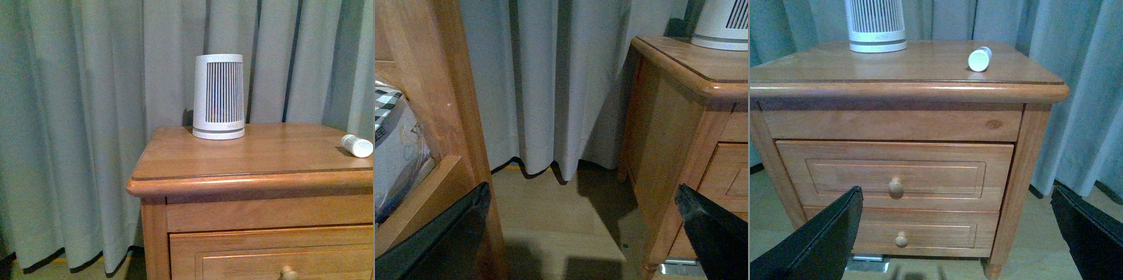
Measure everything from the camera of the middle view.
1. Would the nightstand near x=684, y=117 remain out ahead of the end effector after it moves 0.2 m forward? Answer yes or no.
yes
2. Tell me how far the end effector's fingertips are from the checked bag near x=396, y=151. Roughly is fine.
0.25 m from the fingertips.
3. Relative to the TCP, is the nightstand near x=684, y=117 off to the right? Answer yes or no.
yes
